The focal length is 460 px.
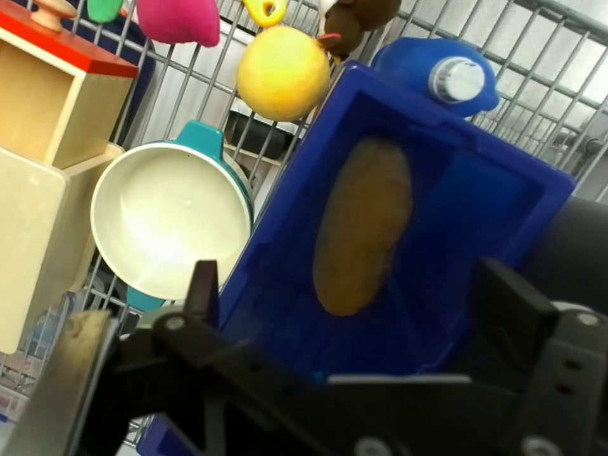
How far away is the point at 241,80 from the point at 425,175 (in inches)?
6.43

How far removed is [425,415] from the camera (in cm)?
8.9

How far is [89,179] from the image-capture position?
34.6 centimetres

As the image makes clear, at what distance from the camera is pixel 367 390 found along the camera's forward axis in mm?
95

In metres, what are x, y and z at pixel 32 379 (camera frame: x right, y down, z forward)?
(-0.303, 0.169, 0.496)

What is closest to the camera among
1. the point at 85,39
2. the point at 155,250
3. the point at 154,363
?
the point at 154,363

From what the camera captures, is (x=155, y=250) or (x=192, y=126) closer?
(x=192, y=126)

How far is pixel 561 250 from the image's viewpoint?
274mm

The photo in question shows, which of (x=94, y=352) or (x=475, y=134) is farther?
(x=475, y=134)

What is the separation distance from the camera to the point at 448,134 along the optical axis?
256mm

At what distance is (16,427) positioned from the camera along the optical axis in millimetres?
78

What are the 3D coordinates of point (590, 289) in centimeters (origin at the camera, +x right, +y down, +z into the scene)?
(14.2, 3.1, 24.6)

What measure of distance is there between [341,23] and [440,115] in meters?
0.121

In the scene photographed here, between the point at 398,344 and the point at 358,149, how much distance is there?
0.481 ft

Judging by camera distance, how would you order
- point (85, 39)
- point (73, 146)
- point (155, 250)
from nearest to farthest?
point (73, 146) → point (85, 39) → point (155, 250)

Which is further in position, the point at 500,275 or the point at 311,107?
the point at 311,107

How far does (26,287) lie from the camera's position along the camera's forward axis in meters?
0.314

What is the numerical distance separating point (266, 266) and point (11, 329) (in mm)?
201

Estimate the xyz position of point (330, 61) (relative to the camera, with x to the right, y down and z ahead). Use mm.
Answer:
(19, -122, 344)

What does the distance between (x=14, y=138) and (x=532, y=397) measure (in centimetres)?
42.3

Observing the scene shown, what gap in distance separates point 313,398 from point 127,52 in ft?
1.215

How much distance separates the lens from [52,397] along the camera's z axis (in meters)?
0.085

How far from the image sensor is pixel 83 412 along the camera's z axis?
0.082 m
